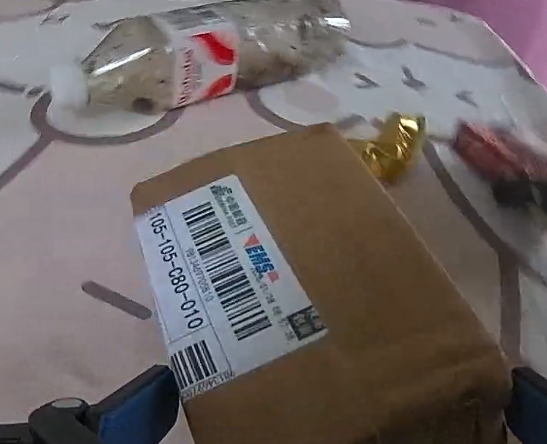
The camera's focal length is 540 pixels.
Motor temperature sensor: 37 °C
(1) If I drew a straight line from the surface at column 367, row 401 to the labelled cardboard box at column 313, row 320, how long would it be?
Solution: From the surface at column 367, row 401 to the labelled cardboard box at column 313, row 320 it is 2.5 centimetres.
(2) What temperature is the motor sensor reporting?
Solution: The motor temperature sensor reads 37 °C.
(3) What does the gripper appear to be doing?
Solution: Grasping or handling a parcel
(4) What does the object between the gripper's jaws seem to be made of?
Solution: Brown cardboard
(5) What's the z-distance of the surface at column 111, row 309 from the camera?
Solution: Seen from the camera, the surface at column 111, row 309 lies at a depth of 22.7 centimetres.
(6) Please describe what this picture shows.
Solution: A brown cardboard box with a white EMS shipping label sits between dark gripper jaws on a patterned cloth, with a plastic bottle, a shiny gold wrapper and a blurry red and black item behind it.
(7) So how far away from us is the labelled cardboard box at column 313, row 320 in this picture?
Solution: The scene depth at the labelled cardboard box at column 313, row 320 is 12.9 centimetres.
